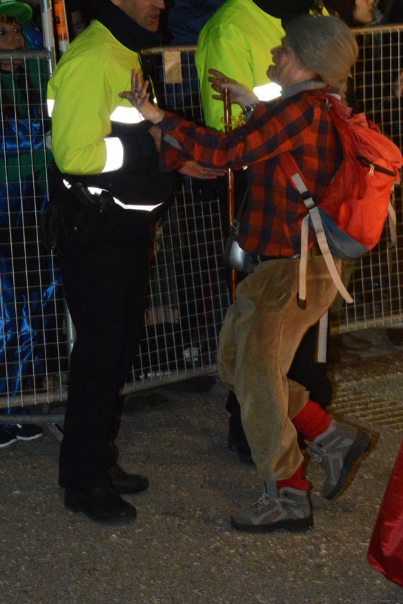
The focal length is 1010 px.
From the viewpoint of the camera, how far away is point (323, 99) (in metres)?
3.75

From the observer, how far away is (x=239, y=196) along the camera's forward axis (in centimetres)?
442

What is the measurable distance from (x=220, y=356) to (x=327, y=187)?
0.89m

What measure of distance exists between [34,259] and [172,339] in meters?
0.89

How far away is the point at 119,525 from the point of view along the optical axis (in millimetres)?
4216

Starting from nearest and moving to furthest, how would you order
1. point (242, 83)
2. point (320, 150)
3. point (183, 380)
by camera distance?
point (320, 150), point (242, 83), point (183, 380)

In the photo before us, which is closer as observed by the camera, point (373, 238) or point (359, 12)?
point (373, 238)

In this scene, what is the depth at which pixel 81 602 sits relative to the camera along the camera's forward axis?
3.63 m

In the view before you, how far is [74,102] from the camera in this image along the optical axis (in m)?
3.86

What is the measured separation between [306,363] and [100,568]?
138 cm

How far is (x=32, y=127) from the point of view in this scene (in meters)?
5.01

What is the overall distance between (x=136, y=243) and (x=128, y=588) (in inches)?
54.1

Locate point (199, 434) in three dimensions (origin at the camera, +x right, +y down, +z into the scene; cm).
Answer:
(-1, 69, 521)

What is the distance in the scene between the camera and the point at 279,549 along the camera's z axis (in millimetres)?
4012

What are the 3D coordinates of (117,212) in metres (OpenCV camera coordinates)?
(-0.34, -0.36, 4.09)

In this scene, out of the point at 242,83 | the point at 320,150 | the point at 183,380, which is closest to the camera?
the point at 320,150

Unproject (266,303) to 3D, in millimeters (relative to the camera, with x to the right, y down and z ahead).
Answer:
(254, 7, 3976)

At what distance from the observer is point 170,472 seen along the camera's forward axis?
475cm

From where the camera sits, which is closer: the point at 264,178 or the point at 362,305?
the point at 264,178

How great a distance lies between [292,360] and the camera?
174 inches

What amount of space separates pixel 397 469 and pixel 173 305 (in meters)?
2.21

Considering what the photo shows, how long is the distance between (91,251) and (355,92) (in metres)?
1.92
